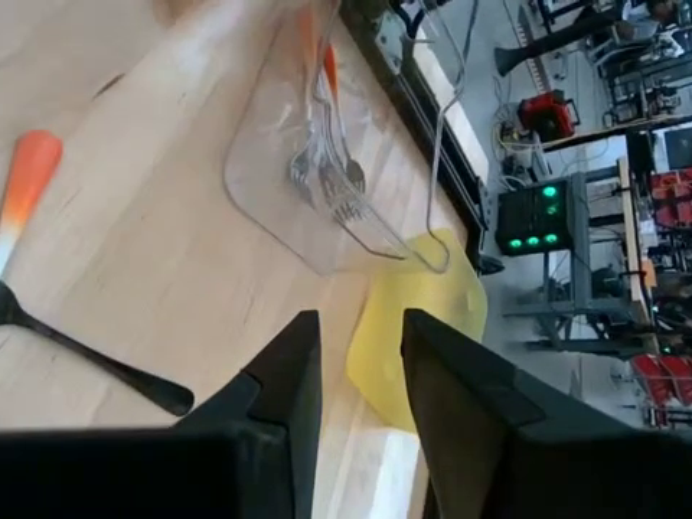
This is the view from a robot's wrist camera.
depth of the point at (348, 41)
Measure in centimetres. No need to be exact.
Maybe 51 centimetres.
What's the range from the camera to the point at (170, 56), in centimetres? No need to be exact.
The point at (170, 56) sits about 31 centimetres away.
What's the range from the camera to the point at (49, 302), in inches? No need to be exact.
Approximately 9 inches.
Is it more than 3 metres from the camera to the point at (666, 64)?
yes
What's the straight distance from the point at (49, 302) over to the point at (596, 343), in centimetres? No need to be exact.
approx 379 centimetres
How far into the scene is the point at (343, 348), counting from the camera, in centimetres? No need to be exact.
The depth is 42 centimetres.
